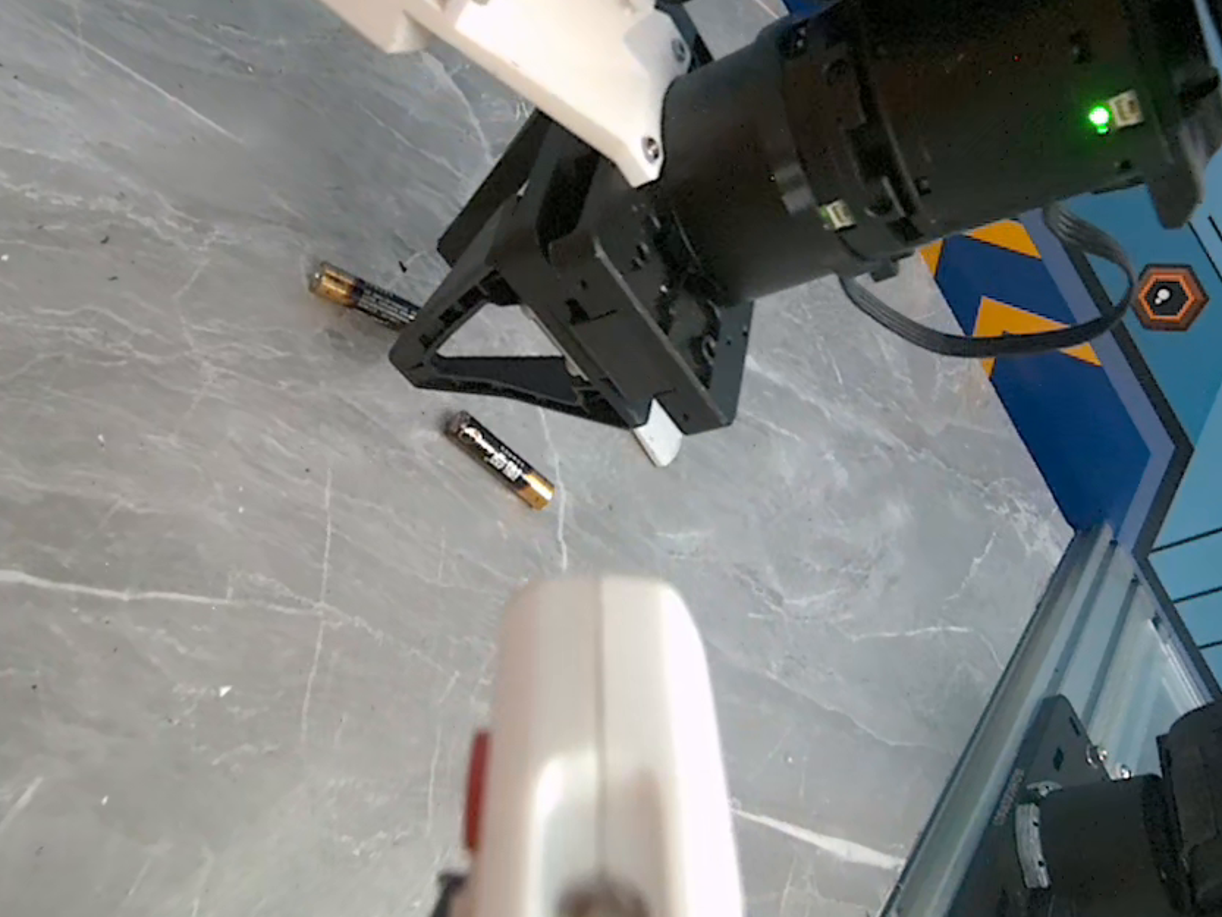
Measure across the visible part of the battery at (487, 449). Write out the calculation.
True span ≈ 4.7 cm
Opposite edges: (448, 416), (550, 502)
Apparent span = √((550 - 448)² + (502 - 416)²) = 133 px
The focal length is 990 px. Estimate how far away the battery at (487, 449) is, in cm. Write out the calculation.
Distance = focal length × true span / apparent span = 990 × 4.7 / 133 = 35.0 cm
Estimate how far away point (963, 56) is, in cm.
20.1
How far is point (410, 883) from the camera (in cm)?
27.2
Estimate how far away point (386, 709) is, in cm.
28.7
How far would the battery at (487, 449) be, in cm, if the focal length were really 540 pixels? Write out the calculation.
Distance = focal length × true span / apparent span = 540 × 4.7 / 133 = 19.1 cm
